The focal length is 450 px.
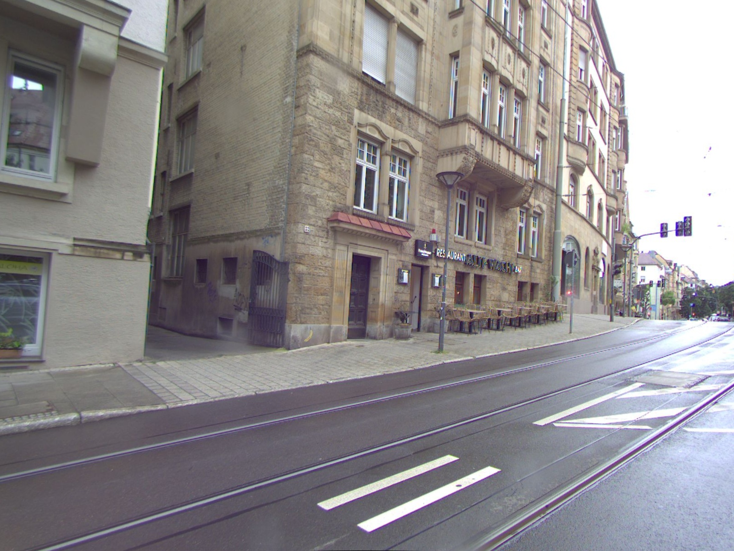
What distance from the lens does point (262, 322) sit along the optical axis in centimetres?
1122

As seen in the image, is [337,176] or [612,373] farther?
[337,176]

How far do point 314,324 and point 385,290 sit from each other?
2788 mm

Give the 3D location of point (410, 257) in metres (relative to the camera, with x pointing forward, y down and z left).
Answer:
(14.04, -0.52, -1.36)

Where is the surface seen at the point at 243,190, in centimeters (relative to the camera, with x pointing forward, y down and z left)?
(1274, -229, 348)

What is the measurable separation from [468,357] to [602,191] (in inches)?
1153

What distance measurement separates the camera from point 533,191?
20.9 m

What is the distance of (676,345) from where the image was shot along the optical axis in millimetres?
12208

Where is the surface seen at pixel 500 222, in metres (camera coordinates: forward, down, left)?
(18.53, -2.08, -5.47)

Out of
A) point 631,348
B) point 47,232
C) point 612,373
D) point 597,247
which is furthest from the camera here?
point 597,247

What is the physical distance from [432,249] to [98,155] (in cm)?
990

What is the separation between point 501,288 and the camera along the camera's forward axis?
61.5ft

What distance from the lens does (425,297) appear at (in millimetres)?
14750

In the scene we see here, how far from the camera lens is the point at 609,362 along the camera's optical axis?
31.3ft

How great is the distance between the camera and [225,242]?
520 inches

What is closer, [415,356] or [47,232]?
[47,232]

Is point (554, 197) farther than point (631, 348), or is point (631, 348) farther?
point (554, 197)

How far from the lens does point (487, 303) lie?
15.6 meters

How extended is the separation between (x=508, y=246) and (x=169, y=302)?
44.2 feet

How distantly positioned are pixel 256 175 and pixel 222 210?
2.11 metres

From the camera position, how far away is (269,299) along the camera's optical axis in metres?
11.2

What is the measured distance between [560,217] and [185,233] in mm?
18542

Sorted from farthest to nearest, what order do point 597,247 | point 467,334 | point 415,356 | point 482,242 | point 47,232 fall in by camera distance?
point 597,247 → point 482,242 → point 467,334 → point 415,356 → point 47,232
